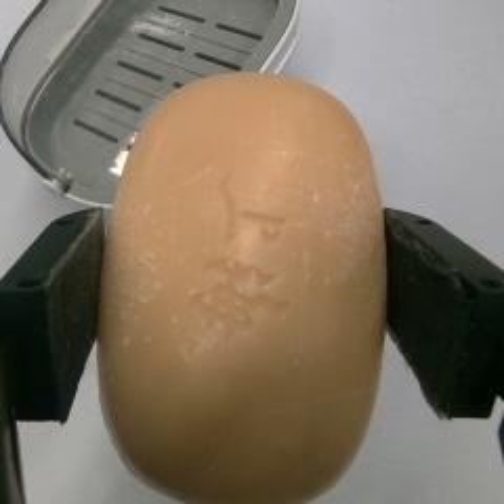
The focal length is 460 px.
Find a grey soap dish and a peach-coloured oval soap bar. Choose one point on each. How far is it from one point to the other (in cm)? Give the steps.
Grey soap dish: at (103, 55), depth ≈ 19.9 cm
Peach-coloured oval soap bar: at (242, 320), depth ≈ 7.8 cm
Offset across the image ≈ 11.1 cm
Depth offset = 19.9 − 7.8 = 12.1 cm
Total distance = √(offset across the image² + depth offset²) = √(11.1² + 12.1²) = 16.4 cm
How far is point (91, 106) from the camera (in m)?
0.19
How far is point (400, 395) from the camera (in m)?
0.19
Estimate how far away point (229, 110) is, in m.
0.10
